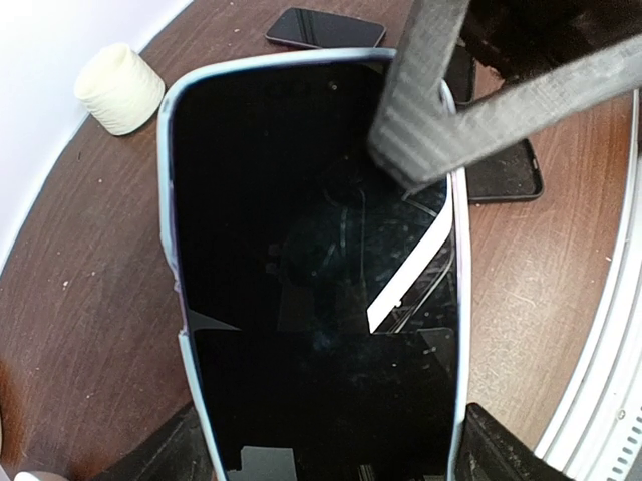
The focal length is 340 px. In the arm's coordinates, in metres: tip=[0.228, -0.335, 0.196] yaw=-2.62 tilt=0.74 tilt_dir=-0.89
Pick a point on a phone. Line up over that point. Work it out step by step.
Phone: at (302, 27)
Spot straight below the gripper: (333, 426)
Error right in the image ~ -0.064 m
Error up in the image ~ 0.410 m
Image right, in the arm's axes = (cos(yaw), sin(yaw)) = (cos(-2.62), sin(-2.62)) = (-0.867, -0.498)
Image up, in the arm's axes = (-sin(yaw), cos(yaw)) = (0.498, -0.867)
Move = error right * image right + error up * image up = -0.064 * (-0.867, -0.498) + 0.410 * (0.498, -0.867) = (0.260, -0.324) m
Goal = tip + move = (0.228, -0.335) + (0.260, -0.324) = (0.488, -0.659) m
Length of the move = sqrt(0.260**2 + (-0.324)**2) = 0.415 m
Lined up before the move (within 0.02 m)? 0.415 >= 0.02, so no
